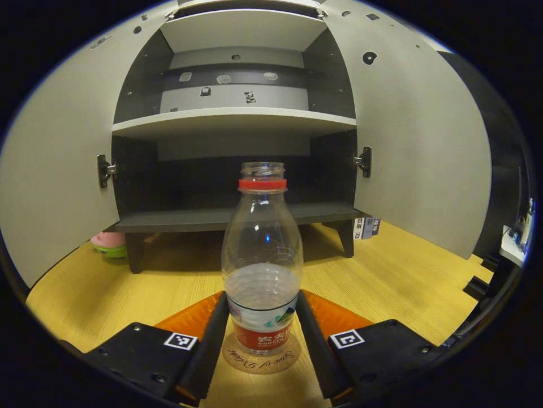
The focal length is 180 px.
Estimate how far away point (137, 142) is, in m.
0.306
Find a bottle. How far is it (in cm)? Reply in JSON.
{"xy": [263, 241], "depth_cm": 10.4}
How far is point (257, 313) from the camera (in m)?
0.107
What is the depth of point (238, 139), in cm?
47.3
